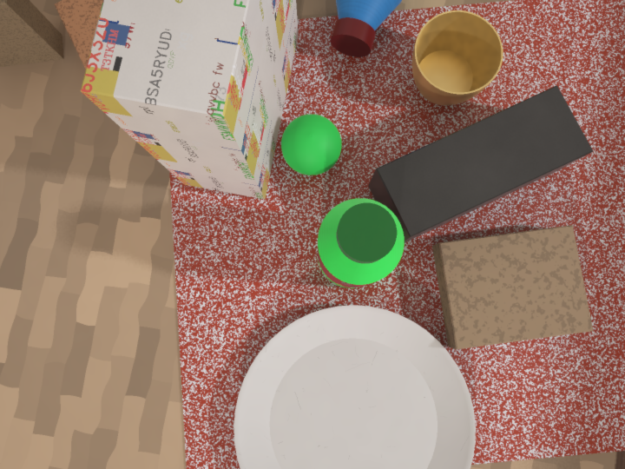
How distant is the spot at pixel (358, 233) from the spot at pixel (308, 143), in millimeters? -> About 111 mm
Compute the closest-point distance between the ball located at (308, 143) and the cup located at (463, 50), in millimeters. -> About 65 mm
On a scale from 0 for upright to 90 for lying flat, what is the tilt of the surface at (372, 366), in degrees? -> About 90 deg
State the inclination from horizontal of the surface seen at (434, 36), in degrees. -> About 78 deg
